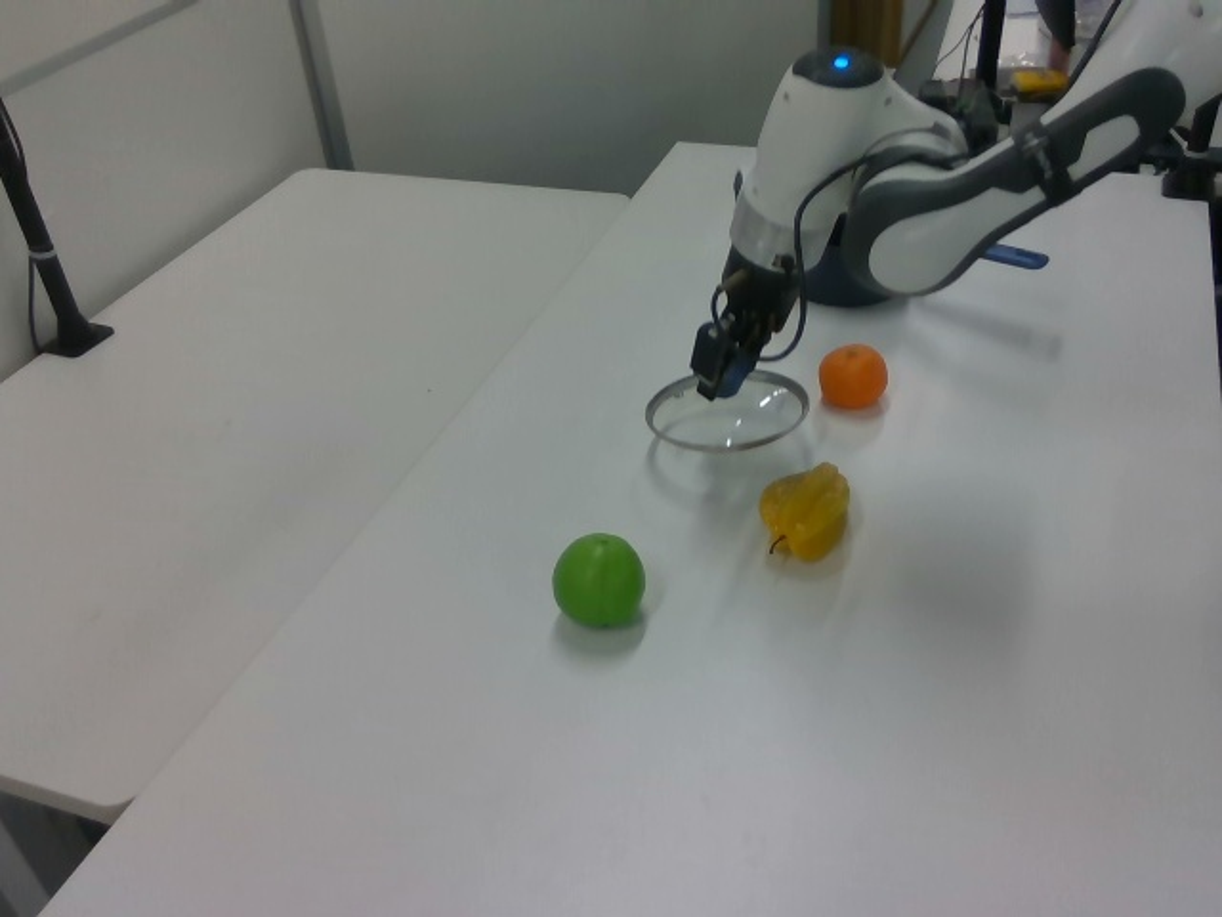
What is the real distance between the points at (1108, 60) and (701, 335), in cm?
40.5
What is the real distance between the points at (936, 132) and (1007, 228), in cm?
11.3
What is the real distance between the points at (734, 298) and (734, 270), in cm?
2.8
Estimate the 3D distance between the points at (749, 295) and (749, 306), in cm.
1.2
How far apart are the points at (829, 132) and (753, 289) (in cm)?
17.2
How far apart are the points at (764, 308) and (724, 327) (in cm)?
4.1
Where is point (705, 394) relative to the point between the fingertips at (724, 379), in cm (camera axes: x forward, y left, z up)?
-3.5, 2.2, -1.7
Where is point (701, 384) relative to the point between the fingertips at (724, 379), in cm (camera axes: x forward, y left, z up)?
-3.8, 2.6, -0.8
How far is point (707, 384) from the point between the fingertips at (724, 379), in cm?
4.9
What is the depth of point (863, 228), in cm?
89.7
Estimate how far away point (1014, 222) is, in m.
0.87
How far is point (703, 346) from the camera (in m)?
1.09
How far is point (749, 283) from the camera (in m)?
1.05
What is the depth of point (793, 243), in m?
1.00
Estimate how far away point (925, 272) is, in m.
0.90
